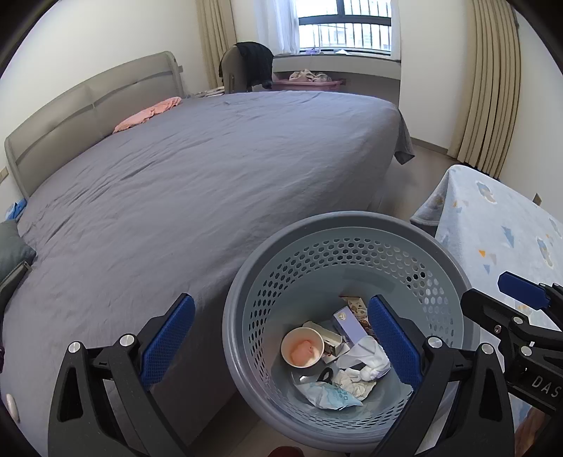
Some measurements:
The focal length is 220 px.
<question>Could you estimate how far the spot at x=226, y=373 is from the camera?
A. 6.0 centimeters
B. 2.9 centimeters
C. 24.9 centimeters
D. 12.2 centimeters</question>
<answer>C</answer>
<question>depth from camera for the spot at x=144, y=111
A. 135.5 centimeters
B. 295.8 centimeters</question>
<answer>A</answer>
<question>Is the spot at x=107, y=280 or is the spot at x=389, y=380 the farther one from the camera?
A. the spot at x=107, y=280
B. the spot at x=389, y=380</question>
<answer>B</answer>
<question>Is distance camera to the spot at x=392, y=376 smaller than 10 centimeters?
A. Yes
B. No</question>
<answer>B</answer>
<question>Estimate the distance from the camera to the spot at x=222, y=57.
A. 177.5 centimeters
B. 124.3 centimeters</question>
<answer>B</answer>
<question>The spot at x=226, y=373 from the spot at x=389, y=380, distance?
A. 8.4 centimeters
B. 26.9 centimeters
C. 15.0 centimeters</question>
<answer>B</answer>
